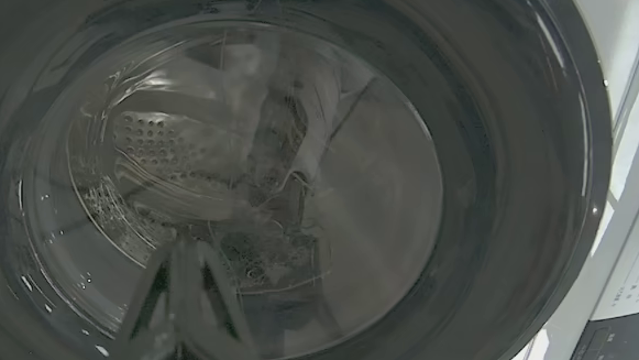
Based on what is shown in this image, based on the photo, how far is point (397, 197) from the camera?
1.293 ft

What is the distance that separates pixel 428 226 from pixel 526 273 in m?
0.07

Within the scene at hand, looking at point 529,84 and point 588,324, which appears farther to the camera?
point 588,324

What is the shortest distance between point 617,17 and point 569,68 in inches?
2.31

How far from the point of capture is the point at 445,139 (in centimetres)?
35.7

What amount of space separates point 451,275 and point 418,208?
0.05 meters

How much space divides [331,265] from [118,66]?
22.2cm

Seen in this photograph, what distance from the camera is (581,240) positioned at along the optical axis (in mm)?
367

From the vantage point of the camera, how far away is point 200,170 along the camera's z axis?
1.312 ft

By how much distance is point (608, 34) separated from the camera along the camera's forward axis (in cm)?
35.3

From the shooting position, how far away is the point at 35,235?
1.199ft

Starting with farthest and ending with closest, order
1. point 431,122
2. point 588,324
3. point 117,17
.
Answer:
point 588,324
point 431,122
point 117,17

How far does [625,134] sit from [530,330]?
13.9 cm

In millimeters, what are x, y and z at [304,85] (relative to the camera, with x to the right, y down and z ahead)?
(-11, -59, 358)

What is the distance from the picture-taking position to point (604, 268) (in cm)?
45.8

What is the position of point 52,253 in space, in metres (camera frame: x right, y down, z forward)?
(-0.204, 0.055, 0.382)

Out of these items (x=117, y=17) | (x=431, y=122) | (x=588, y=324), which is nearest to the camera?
(x=117, y=17)

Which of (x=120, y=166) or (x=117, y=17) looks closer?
(x=117, y=17)

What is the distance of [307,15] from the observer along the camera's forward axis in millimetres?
315

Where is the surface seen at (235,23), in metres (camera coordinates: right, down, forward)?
(-0.048, -0.090, 0.321)

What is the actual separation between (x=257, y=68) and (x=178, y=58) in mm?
50

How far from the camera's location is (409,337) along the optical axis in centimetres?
43.1

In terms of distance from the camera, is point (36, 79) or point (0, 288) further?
point (0, 288)
